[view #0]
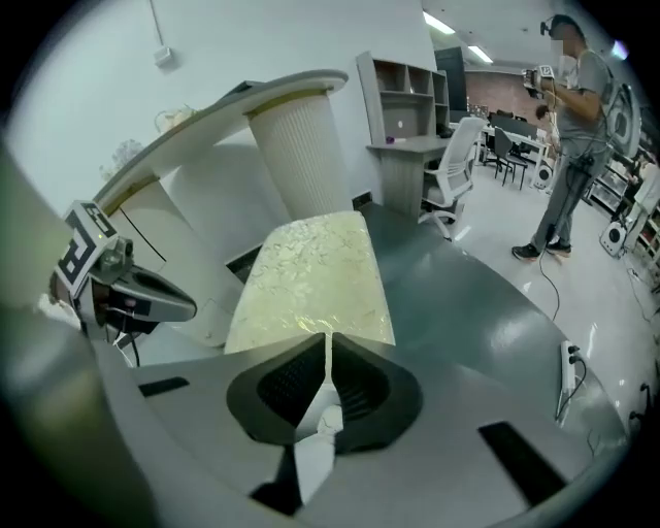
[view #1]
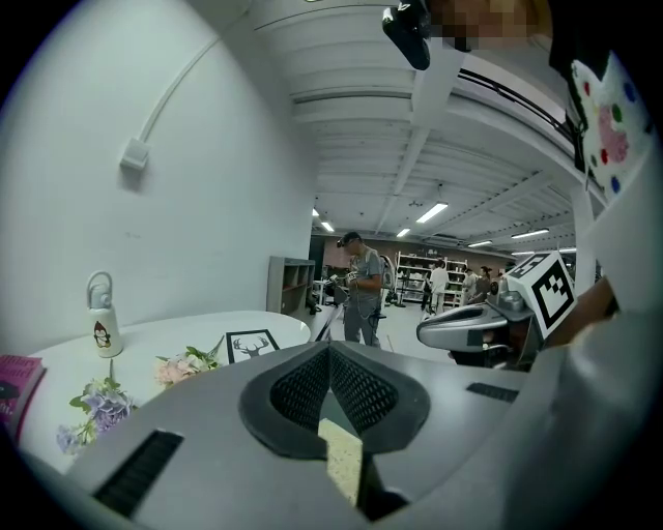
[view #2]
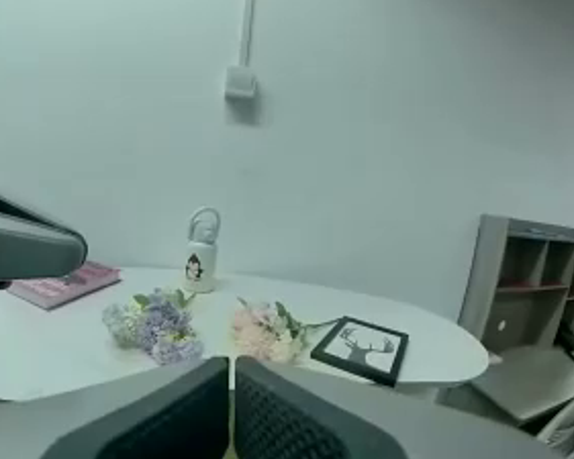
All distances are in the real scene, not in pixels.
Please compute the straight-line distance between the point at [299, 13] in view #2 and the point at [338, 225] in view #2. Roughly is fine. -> 682 millimetres
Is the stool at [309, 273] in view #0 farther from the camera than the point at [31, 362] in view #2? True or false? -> False
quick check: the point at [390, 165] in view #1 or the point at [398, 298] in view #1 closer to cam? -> The point at [390, 165] in view #1
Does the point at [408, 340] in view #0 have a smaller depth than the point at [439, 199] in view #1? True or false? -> True
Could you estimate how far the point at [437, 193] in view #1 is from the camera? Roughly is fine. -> 2450 millimetres
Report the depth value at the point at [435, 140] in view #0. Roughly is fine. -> 785 millimetres
